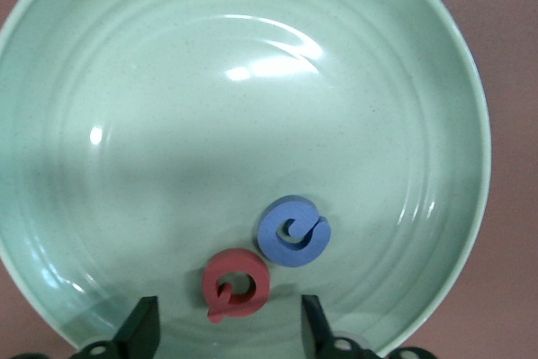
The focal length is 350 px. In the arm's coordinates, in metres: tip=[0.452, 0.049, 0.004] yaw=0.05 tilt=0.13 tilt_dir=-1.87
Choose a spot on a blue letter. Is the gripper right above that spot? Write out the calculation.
Blue letter: pixel (293, 230)
Going straight down, the gripper lands at: (229, 309)
Gap right in the picture ≈ 0.029 m
Gap up in the picture ≈ 0.040 m
Picture right, in the arm's axes = (cos(yaw), sin(yaw)) = (cos(0.05), sin(0.05)) = (0.999, 0.050)
Picture up, in the arm's axes = (-sin(yaw), cos(yaw)) = (-0.050, 0.999)
Move = gap right * picture right + gap up * picture up = 0.029 * (0.999, 0.050) + 0.040 * (-0.050, 0.999) = (0.027, 0.041) m
Goal = tip + move = (0.452, 0.049) + (0.027, 0.041) = (0.479, 0.090) m
Distance to move = sqrt(0.027^2 + 0.041^2) = 0.049 m
Lined up (within 0.02 m)? 0.049 >= 0.02, so no
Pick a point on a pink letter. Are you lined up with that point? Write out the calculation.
Pink letter: pixel (237, 285)
Going straight down, the gripper lands at: (229, 309)
Gap right in the picture ≈ 0.003 m
Gap up in the picture ≈ 0.009 m
Picture right, in the arm's axes = (cos(yaw), sin(yaw)) = (cos(0.05), sin(0.05)) = (0.999, 0.050)
Picture up, in the arm's axes = (-sin(yaw), cos(yaw)) = (-0.050, 0.999)
Move = gap right * picture right + gap up * picture up = 0.003 * (0.999, 0.050) + 0.009 * (-0.050, 0.999) = (0.003, 0.009) m
Goal = tip + move = (0.452, 0.049) + (0.003, 0.009) = (0.455, 0.058) m
Distance to move = sqrt(0.003^2 + 0.009^2) = 0.009 m
Lined up (within 0.02 m)? 0.009 < 0.02, so yes
